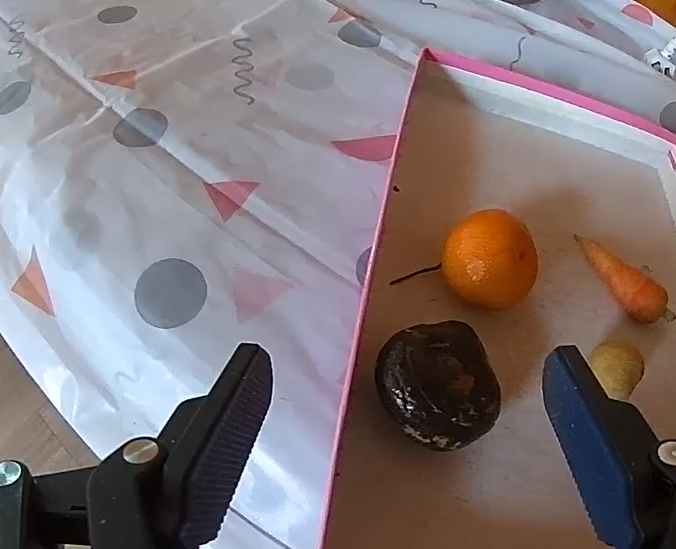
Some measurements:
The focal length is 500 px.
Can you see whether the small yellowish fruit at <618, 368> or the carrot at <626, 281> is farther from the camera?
carrot
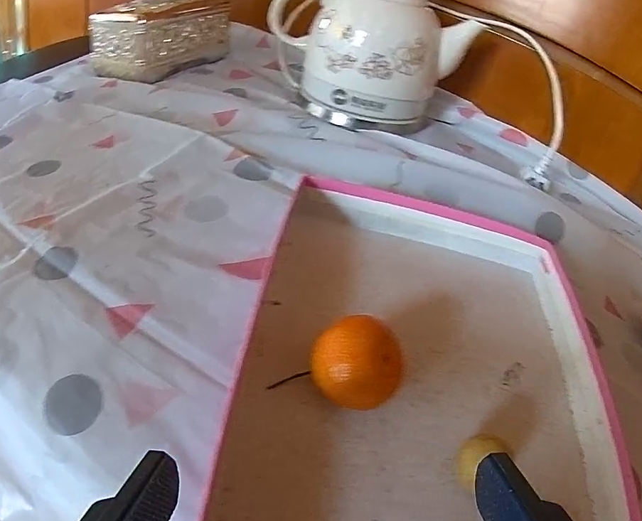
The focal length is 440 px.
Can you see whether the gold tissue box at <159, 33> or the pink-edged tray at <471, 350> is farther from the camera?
gold tissue box
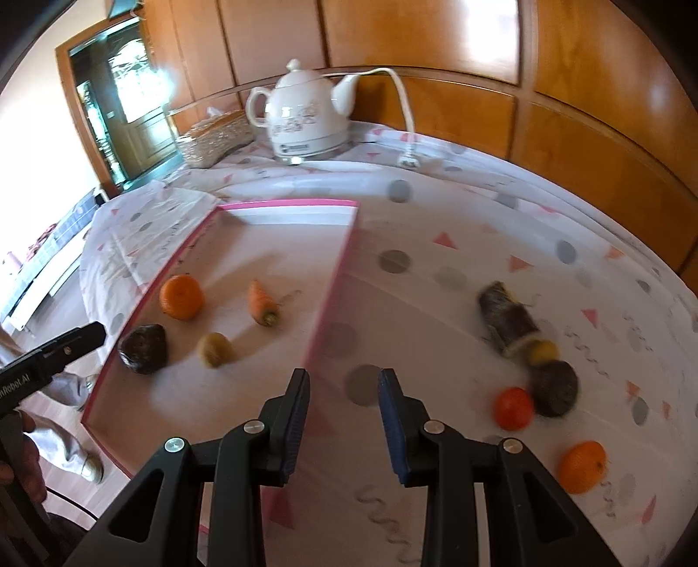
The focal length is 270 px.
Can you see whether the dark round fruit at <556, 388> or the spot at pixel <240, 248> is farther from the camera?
spot at pixel <240, 248>
